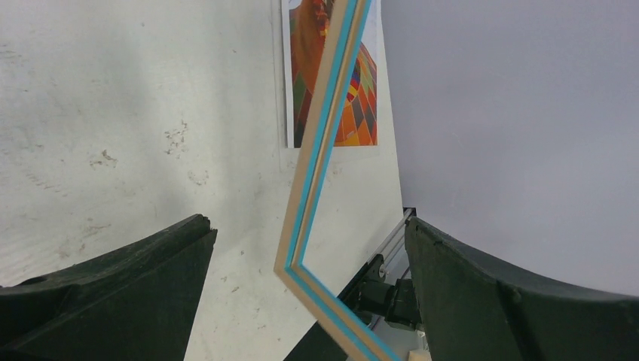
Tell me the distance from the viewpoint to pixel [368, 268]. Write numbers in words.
Sixty-seven centimetres
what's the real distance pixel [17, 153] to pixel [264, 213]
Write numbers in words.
Twenty-five centimetres
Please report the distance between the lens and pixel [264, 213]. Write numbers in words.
Forty-three centimetres
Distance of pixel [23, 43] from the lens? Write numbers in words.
Twenty-three centimetres
